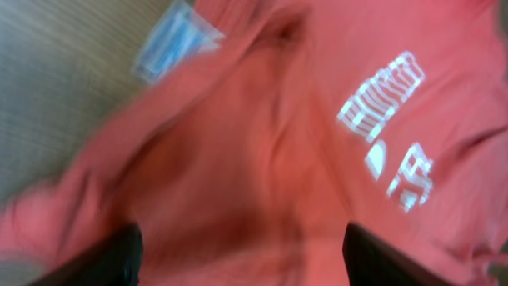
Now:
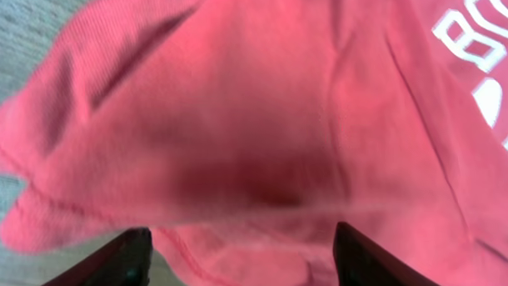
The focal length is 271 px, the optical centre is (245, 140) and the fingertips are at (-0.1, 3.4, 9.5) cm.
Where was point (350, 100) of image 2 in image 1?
[284, 171]
